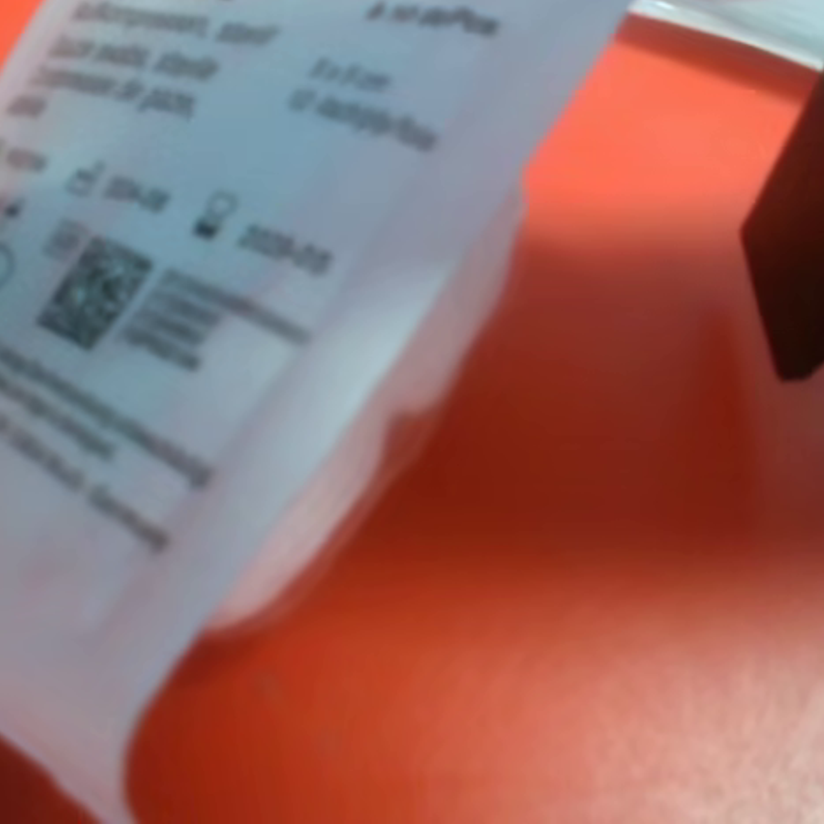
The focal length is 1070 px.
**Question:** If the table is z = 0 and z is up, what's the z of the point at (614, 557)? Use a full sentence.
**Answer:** The point at (614, 557) is 0.0 cm above the table.

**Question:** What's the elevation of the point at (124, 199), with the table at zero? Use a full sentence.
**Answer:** Measured up from the table, the point at (124, 199) is at 3.0 cm.

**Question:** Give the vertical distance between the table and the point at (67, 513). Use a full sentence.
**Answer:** Measured up from the table, the point at (67, 513) is at 2.8 cm.

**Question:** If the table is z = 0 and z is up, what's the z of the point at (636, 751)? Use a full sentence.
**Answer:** Measured up from the table, the point at (636, 751) is at 0.0 cm.

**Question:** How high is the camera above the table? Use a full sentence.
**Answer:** The camera is 9.7 cm above the table.

